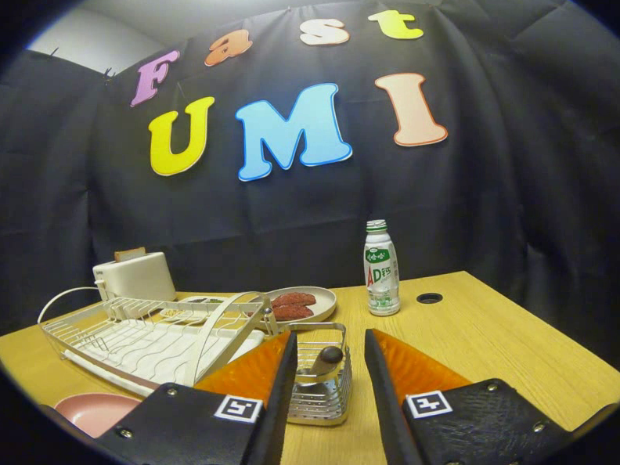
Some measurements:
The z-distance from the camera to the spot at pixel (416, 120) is 65.1 centimetres.
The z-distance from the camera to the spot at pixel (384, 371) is 9.2 centimetres.
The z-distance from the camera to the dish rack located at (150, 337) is 39.2 centimetres.
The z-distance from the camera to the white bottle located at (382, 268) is 43.9 centimetres.
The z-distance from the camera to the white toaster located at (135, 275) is 52.8 centimetres.
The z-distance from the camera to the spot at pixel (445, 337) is 30.2 centimetres.
